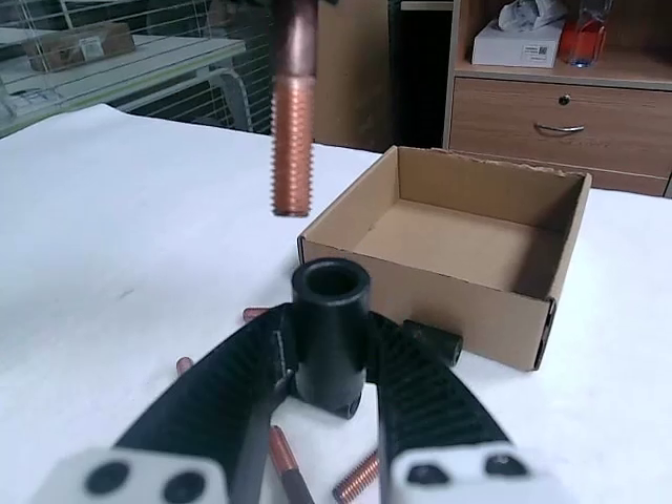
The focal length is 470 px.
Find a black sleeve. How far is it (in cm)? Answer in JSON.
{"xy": [332, 330], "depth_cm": 12.1}
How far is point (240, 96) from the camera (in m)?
1.177
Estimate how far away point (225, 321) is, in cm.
30.8
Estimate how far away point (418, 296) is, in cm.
27.1
